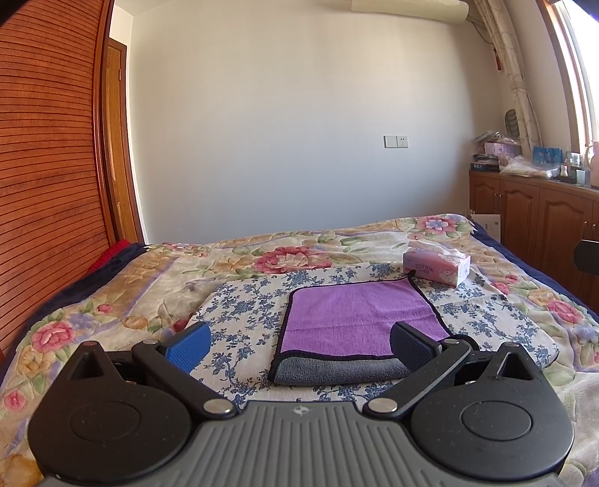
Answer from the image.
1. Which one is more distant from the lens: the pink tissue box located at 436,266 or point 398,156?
point 398,156
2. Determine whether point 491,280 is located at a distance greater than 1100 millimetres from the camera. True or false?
False.
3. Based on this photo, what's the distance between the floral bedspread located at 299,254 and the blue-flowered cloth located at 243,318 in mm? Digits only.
454
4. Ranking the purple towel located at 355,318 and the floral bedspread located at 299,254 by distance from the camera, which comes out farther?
floral bedspread
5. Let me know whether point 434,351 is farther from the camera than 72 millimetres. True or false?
True.
